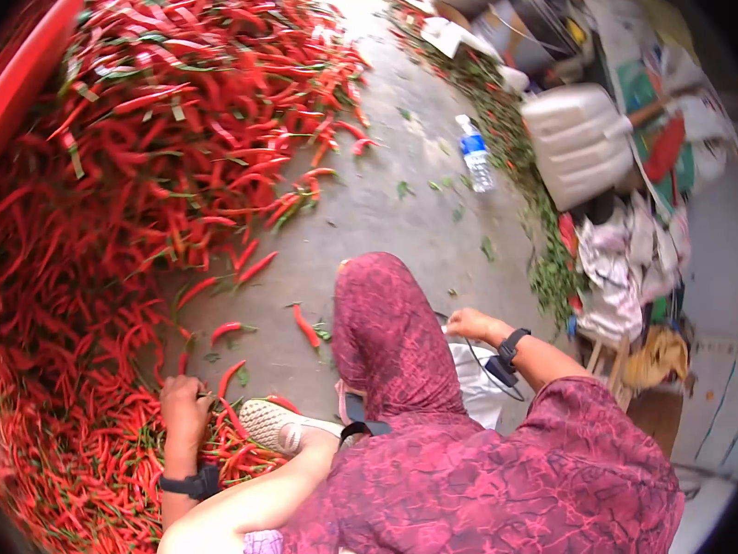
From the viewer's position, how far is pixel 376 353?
42.0 cm

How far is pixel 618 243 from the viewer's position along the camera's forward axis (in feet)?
2.414

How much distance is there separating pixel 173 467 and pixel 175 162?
43.5 cm

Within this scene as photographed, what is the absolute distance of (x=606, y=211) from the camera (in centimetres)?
75.8

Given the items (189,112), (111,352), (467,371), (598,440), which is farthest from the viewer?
(467,371)

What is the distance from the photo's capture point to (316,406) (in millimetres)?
512

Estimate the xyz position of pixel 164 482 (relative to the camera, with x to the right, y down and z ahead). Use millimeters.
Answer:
(-294, 298, 247)

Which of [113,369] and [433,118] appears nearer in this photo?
[113,369]

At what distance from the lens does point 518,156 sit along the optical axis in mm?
719

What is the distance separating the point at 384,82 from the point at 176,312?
67.0cm

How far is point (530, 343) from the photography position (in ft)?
1.242

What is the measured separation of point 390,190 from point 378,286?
0.254 metres

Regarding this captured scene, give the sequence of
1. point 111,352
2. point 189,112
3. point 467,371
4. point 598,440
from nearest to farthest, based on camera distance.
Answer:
point 598,440 < point 189,112 < point 111,352 < point 467,371

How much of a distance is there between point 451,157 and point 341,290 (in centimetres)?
45.3

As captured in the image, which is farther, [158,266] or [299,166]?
[299,166]

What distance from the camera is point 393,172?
0.583 m

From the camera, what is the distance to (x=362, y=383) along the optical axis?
0.450 metres

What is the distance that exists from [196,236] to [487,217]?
2.254ft

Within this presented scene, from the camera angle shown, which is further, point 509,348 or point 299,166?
point 299,166

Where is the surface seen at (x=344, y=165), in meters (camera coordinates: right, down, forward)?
(-0.047, -0.221, 0.530)

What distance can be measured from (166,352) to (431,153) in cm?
70.2

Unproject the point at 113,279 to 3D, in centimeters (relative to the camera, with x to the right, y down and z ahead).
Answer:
(-40.3, 0.0, 31.3)

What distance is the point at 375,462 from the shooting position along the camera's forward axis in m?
0.203
